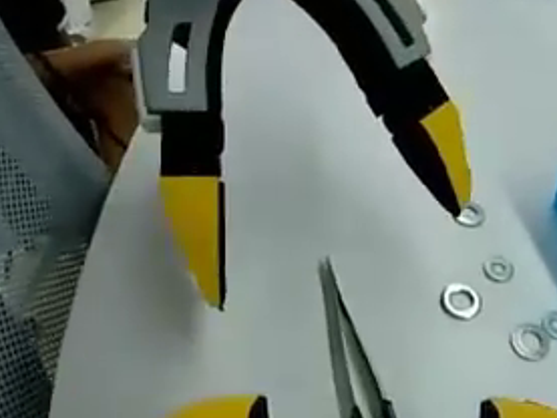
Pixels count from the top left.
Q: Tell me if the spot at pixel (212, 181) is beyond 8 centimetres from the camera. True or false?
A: true
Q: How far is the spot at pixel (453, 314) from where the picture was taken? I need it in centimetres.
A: around 17.3 centimetres
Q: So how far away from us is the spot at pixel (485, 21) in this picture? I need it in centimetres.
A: around 47.8 centimetres
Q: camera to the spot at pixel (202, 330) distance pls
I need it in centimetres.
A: around 18.1 centimetres
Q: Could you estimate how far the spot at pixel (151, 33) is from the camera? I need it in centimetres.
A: around 13.9 centimetres
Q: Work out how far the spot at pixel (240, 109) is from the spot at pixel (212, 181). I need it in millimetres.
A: around 187 millimetres
